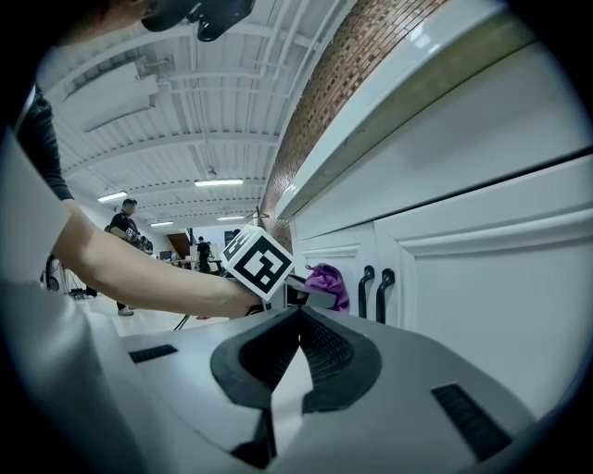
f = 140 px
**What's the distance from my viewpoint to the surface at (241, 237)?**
about 0.186 meters

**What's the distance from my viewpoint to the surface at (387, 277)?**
about 0.151 meters

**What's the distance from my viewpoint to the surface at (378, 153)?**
about 0.151 meters

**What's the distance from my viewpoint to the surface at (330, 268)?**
about 0.242 meters

